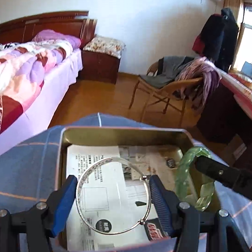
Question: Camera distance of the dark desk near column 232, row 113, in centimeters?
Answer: Around 117.5 cm

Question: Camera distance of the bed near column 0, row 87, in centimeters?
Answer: Around 43.1 cm

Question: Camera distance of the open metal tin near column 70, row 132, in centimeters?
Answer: Around 17.9 cm

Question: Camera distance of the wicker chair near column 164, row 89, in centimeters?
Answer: Around 99.7 cm

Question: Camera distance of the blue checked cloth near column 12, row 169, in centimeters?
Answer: Around 14.5 cm

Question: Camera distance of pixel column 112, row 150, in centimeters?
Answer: Around 21.7 cm

